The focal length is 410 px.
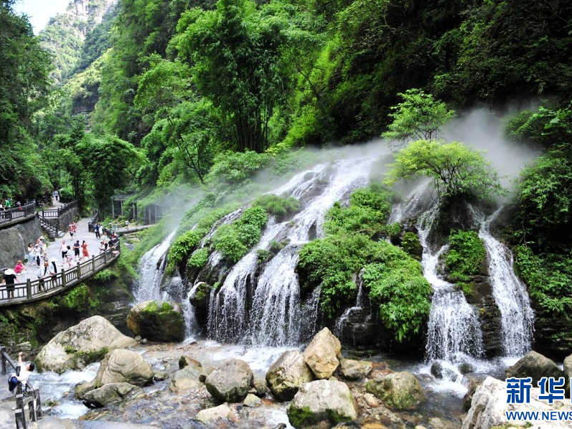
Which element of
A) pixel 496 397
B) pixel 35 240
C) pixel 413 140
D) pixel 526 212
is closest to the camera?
pixel 496 397

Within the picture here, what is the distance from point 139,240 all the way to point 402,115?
22414 mm

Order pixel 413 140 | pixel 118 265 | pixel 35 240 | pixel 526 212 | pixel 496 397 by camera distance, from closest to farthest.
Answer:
pixel 496 397 → pixel 526 212 → pixel 413 140 → pixel 118 265 → pixel 35 240

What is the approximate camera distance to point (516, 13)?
18236mm

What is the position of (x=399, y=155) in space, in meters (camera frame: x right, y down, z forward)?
(4.64, -2.42, 16.71)

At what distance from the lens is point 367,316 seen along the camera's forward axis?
1439cm

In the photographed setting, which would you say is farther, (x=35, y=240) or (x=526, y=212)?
(x=35, y=240)

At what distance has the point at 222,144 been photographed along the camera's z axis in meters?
35.9

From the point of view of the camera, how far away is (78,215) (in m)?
46.3

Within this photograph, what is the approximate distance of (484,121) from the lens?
67.6ft

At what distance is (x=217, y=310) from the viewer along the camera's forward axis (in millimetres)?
17857

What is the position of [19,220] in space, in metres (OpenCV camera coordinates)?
(-16.83, 0.38, 25.87)

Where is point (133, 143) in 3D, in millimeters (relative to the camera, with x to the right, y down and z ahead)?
(-20239, -9500, 54525)

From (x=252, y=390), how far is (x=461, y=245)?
9353 millimetres

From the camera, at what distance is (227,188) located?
26.8 m

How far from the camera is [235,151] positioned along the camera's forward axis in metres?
33.1

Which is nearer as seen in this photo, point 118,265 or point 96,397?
point 96,397

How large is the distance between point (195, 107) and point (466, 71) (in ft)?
70.2

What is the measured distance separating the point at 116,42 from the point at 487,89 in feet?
180

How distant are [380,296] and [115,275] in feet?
48.7

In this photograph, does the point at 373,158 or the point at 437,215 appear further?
the point at 373,158

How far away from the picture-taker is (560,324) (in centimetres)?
1294

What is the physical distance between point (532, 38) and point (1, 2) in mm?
37734
